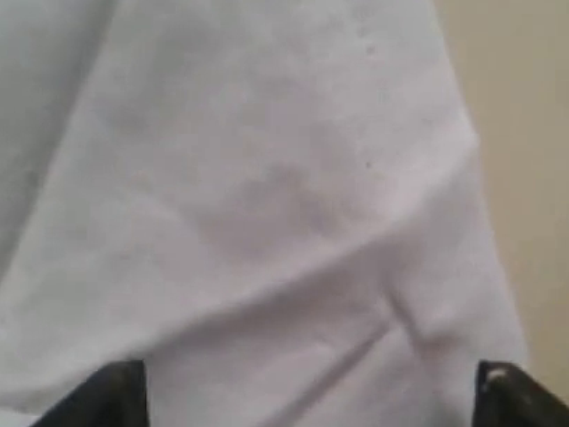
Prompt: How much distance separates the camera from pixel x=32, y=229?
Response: About 4.9 in from the camera.

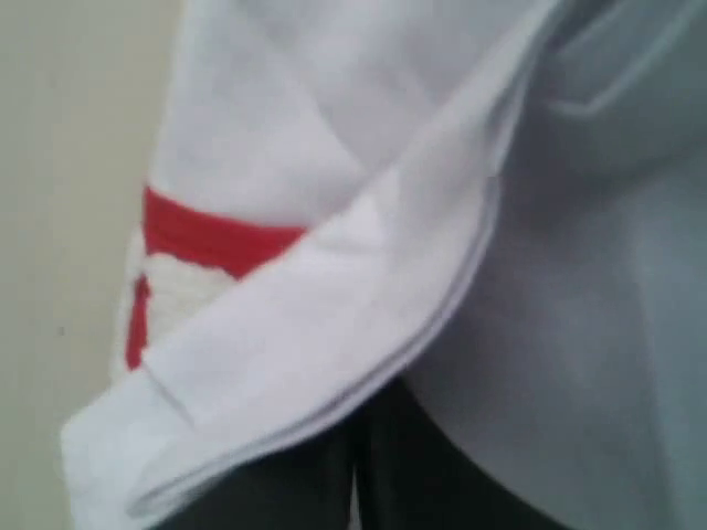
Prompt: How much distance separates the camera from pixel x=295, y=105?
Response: About 5.4 in from the camera.

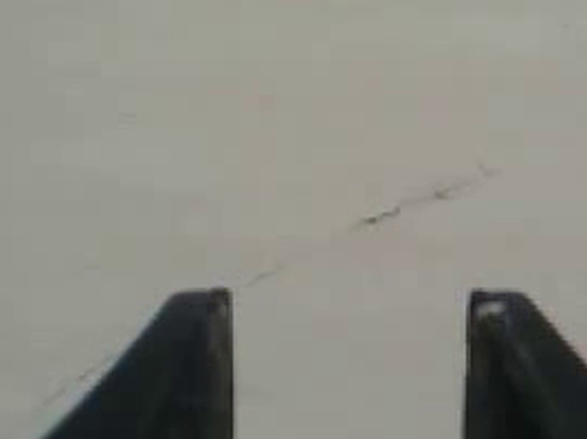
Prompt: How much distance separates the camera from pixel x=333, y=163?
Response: About 16.1 in from the camera.

